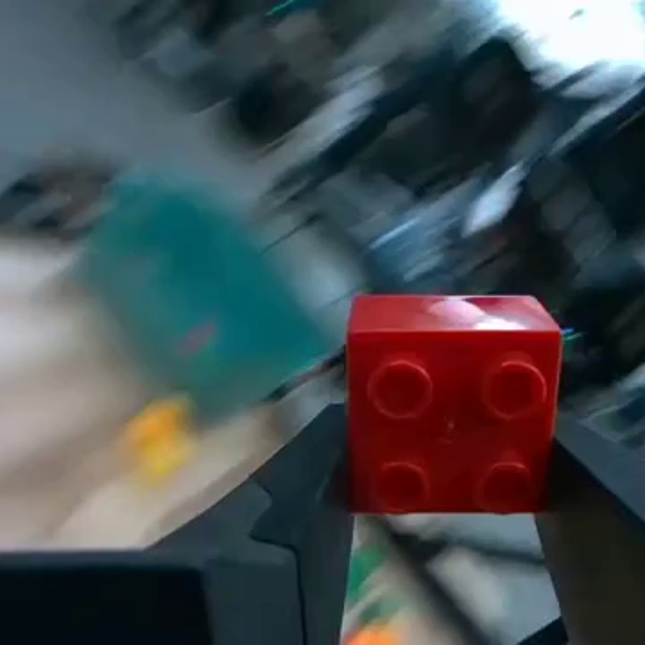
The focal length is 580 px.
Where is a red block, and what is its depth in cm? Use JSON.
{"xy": [452, 357], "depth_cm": 8.7}
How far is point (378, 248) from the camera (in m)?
1.15
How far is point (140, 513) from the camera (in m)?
0.48
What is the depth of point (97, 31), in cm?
374.7
